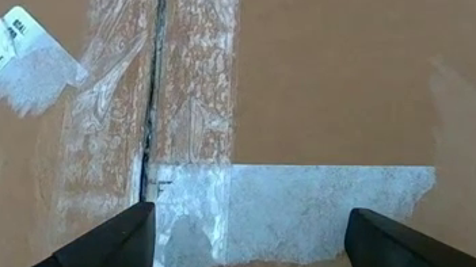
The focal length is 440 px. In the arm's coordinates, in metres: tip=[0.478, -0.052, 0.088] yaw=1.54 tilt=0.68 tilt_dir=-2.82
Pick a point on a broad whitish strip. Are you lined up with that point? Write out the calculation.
Broad whitish strip: pixel (297, 216)
Spot straight below the gripper: (260, 233)
Gap right in the picture ≈ 0.010 m
Gap up in the picture ≈ 0.004 m
Picture right, in the arm's axes = (cos(yaw), sin(yaw)) = (cos(1.54), sin(1.54)) = (0.031, 1.000)
Picture up, in the arm's axes = (-sin(yaw), cos(yaw)) = (-1.000, 0.031)
Move = gap right * picture right + gap up * picture up = 0.010 * (0.031, 1.000) + 0.004 * (-1.000, 0.031) = (-0.004, 0.010) m
Target = tip + move = (0.478, -0.052) + (-0.004, 0.010) = (0.474, -0.042) m
Length of the move = sqrt((-0.004)^2 + 0.010^2) = 0.011 m
Lined up (within 0.02 m)? 0.011 < 0.02, so yes
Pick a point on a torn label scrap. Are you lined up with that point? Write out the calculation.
Torn label scrap: pixel (7, 65)
Spot straight below the gripper: (260, 233)
Gap right in the picture ≈ -0.076 m
Gap up in the picture ≈ 0.053 m
Picture right, in the arm's axes = (cos(yaw), sin(yaw)) = (cos(1.54), sin(1.54)) = (0.031, 1.000)
Picture up, in the arm's axes = (-sin(yaw), cos(yaw)) = (-1.000, 0.031)
Move = gap right * picture right + gap up * picture up = -0.076 * (0.031, 1.000) + 0.053 * (-1.000, 0.031) = (-0.055, -0.074) m
Target = tip + move = (0.478, -0.052) + (-0.055, -0.074) = (0.423, -0.126) m
Length of the move = sqrt((-0.055)^2 + (-0.074)^2) = 0.092 m
Lined up (within 0.02 m)? 0.092 >= 0.02, so no
